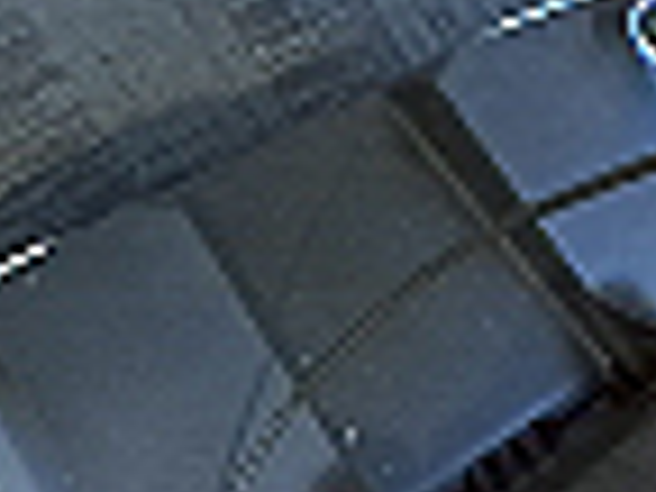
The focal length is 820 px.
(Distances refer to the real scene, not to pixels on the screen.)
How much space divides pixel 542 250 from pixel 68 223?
408 millimetres

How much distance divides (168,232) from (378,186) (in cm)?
15.3

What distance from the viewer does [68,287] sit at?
0.440 meters

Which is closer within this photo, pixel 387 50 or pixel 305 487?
pixel 305 487

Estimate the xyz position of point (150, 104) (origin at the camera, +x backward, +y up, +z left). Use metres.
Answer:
(-0.764, 0.130, 0.165)

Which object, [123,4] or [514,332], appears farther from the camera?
[123,4]

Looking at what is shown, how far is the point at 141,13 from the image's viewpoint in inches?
30.98

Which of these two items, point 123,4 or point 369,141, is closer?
point 369,141

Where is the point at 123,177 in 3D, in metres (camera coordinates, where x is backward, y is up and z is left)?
(-0.736, 0.061, 0.184)

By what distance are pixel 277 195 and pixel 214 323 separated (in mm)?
118

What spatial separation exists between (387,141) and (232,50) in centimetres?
29.7

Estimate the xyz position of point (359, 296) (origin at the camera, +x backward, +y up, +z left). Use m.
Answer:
(-0.508, -0.032, -0.020)

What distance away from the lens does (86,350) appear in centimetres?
42.8

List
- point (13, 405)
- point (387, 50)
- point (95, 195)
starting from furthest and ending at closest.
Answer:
point (387, 50) → point (95, 195) → point (13, 405)

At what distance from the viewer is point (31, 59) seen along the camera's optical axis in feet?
2.435

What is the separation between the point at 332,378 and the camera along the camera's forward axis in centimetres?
48.0

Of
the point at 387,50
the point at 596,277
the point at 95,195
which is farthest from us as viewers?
the point at 387,50

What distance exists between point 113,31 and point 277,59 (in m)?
0.158

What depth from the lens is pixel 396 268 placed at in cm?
52.1

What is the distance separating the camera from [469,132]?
1.755ft

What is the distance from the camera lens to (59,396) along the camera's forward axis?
415mm

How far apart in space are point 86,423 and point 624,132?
39.1 cm

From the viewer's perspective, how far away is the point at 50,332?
42.8 centimetres
